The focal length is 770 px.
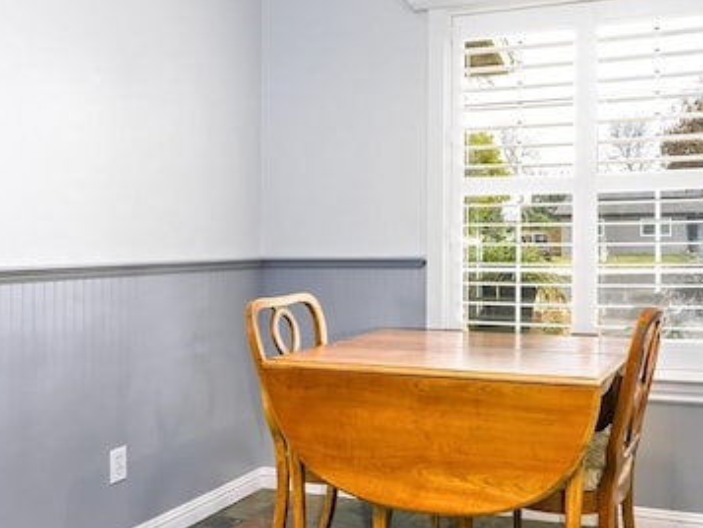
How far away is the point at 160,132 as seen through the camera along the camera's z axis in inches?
114

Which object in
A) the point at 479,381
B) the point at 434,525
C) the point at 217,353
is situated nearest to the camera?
the point at 479,381

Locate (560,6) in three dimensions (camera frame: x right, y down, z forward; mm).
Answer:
(777, -955, 2848)

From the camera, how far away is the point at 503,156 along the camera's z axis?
117 inches

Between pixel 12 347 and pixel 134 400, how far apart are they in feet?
1.74

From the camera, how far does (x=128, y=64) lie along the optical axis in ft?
9.10

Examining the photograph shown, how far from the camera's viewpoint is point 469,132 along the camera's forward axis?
9.98 feet

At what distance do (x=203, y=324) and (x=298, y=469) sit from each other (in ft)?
3.25

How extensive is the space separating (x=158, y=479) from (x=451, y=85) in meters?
1.84

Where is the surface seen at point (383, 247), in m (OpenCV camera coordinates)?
(0.13, -0.07, 3.17)

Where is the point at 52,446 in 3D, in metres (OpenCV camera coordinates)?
(-0.89, 0.55, 2.45)

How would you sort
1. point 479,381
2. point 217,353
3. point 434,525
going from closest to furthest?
1. point 479,381
2. point 434,525
3. point 217,353

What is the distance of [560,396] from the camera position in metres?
1.76

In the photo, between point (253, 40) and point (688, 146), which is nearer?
point (688, 146)

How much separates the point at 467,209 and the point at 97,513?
1695 millimetres

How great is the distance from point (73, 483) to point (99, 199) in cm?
90

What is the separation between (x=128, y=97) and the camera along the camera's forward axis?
2.77 meters

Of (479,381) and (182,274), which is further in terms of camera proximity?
(182,274)

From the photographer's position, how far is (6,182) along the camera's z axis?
2.32 m

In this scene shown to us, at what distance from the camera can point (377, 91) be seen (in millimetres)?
3186

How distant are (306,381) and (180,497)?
114cm

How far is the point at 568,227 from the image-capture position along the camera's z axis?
9.28ft
